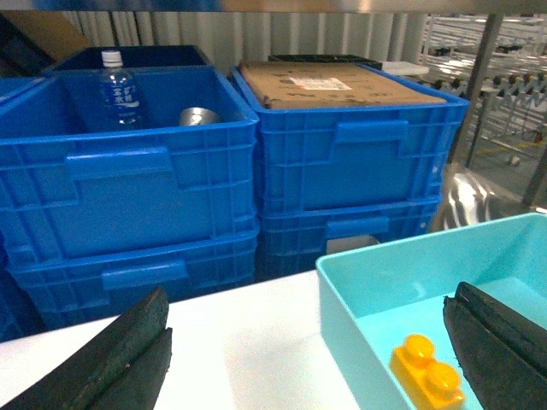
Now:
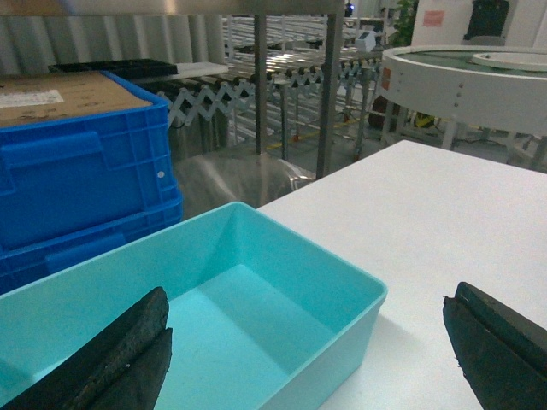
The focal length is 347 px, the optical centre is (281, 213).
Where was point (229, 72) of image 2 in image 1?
[429, 74]
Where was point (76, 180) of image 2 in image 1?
[371, 162]
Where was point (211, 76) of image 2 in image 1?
[411, 76]
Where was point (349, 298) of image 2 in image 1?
out of view
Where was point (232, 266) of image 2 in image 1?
[504, 277]
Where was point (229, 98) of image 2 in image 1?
hidden
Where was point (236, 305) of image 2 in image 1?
hidden
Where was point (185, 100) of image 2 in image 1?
hidden
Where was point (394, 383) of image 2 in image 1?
out of view
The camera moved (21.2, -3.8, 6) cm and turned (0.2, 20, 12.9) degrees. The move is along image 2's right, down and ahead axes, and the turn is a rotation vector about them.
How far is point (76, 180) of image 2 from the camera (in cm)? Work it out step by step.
Match in image 1: (371, 162)
Lens distortion: small
With the camera's turn undone = (371, 162) rotated by (-0.2, -20, -12.9) degrees = (236, 159)
Disparity in x = 236 - 76 = 160 px
Pixels from centre = 236 - 281 = -45 px
Depth = (focal length · move right - pixels from centre · move ahead) / disparity = (347 · 21.2 - (-45) · 6) / 160 = (7356.4 - (-270)) / 160 = 7626.4 / 160 = 47.7 cm
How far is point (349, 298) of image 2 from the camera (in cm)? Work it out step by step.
Match in image 1: out of view, so can't triangulate
Estimated depth ≈ 35.8 cm
